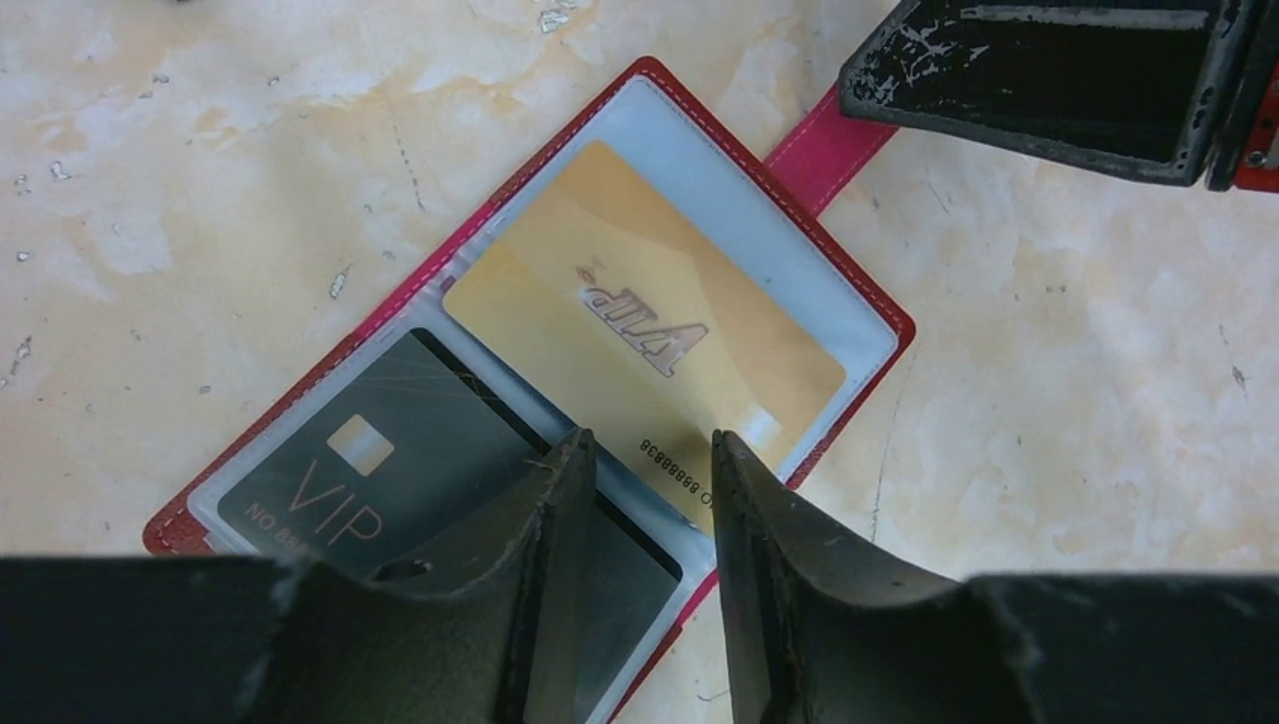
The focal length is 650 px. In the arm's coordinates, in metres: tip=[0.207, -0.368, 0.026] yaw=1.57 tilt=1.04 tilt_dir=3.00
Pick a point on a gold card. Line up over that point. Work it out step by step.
Gold card: pixel (601, 297)
Going straight down, the gripper lands at: (643, 447)
Error right in the picture ≈ -0.011 m
Error up in the picture ≈ 0.035 m
Picture right, in the arm's axes = (cos(yaw), sin(yaw)) = (cos(1.57), sin(1.57)) = (0.001, 1.000)
Picture up, in the arm's axes = (-sin(yaw), cos(yaw)) = (-1.000, 0.001)
Move = error right × picture right + error up × picture up = -0.011 × (0.001, 1.000) + 0.035 × (-1.000, 0.001) = (-0.035, -0.011) m
Goal = tip + move = (0.207, -0.368) + (-0.035, -0.011) = (0.172, -0.379) m
Length of the move = √((-0.035)² + (-0.011)²) = 0.037 m
Lined up to begin with (within 0.02 m)? 0.037 ≥ 0.02, so no
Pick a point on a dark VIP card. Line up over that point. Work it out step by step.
Dark VIP card: pixel (415, 445)
Going straight down, the gripper lands at: (643, 447)
Error right in the picture ≈ -0.052 m
Error up in the picture ≈ -0.001 m
Picture right, in the arm's axes = (cos(yaw), sin(yaw)) = (cos(1.57), sin(1.57)) = (0.001, 1.000)
Picture up, in the arm's axes = (-sin(yaw), cos(yaw)) = (-1.000, 0.001)
Move = error right × picture right + error up × picture up = -0.052 × (0.001, 1.000) + (-0.001) × (-1.000, 0.001) = (0.001, -0.052) m
Goal = tip + move = (0.207, -0.368) + (0.001, -0.052) = (0.208, -0.420) m
Length of the move = √(0.001² + (-0.052)²) = 0.052 m
Lined up to begin with (within 0.02 m)? 0.052 ≥ 0.02, so no
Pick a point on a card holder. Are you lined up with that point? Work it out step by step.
Card holder: pixel (646, 119)
Going straight down, the gripper lands at: (643, 447)
Error right in the picture ≈ 0.000 m
Error up in the picture ≈ 0.084 m
Picture right, in the arm's axes = (cos(yaw), sin(yaw)) = (cos(1.57), sin(1.57)) = (0.001, 1.000)
Picture up, in the arm's axes = (-sin(yaw), cos(yaw)) = (-1.000, 0.001)
Move = error right × picture right + error up × picture up = 0.000 × (0.001, 1.000) + 0.084 × (-1.000, 0.001) = (-0.084, 0.000) m
Goal = tip + move = (0.207, -0.368) + (-0.084, 0.000) = (0.123, -0.368) m
Length of the move = √((-0.084)² + 0.000²) = 0.084 m
Lined up (within 0.02 m)? 0.084 ≥ 0.02, so no
